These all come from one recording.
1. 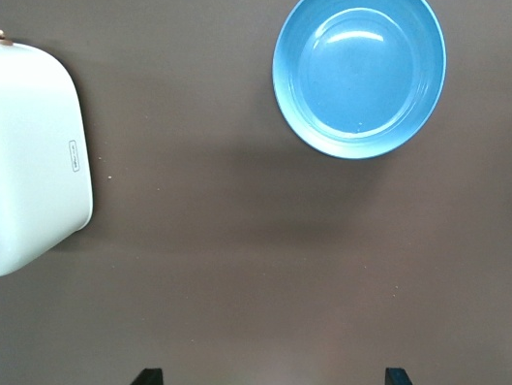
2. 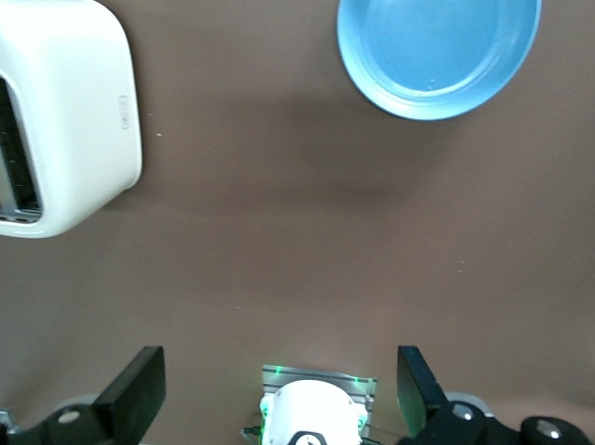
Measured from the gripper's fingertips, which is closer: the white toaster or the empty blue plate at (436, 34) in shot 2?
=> white toaster
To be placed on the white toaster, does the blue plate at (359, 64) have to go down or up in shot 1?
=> down
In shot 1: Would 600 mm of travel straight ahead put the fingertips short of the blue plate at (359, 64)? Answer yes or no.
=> no
